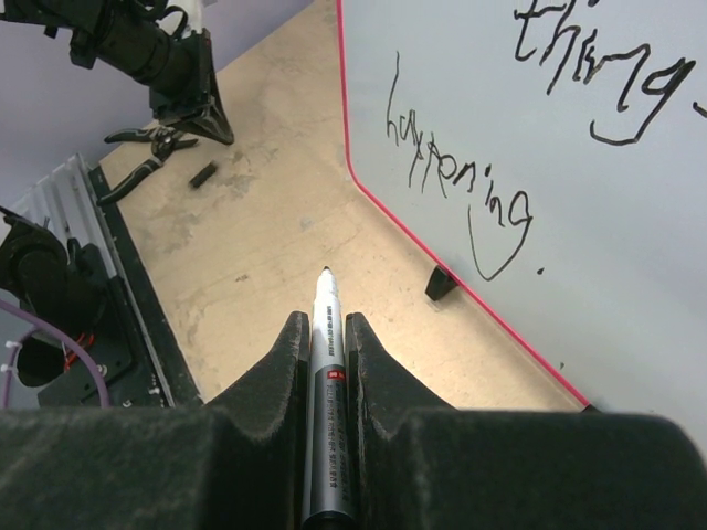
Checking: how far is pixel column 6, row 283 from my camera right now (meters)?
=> Around 0.416 meters.
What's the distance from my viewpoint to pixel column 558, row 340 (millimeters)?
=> 321 millimeters from the camera.
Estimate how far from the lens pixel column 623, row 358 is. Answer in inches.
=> Somewhere near 10.9 inches.
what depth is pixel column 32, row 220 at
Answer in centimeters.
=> Pixel column 32, row 220 sits about 64.7 centimeters away.
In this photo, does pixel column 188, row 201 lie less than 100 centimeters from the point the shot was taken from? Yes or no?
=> yes
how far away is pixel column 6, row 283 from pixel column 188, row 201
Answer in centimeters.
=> Just about 21.7 centimeters.
